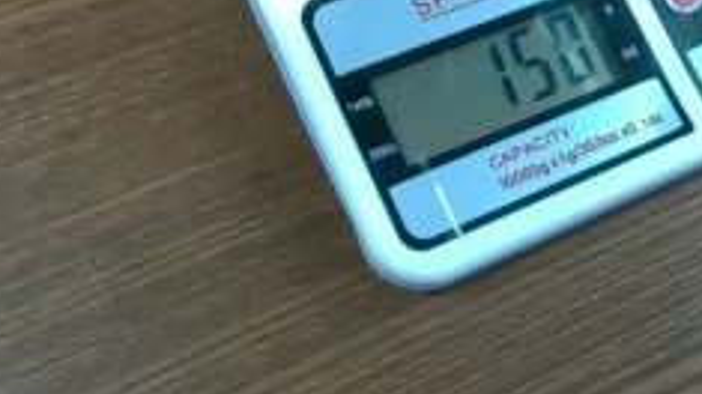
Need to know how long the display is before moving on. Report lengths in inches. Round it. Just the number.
2
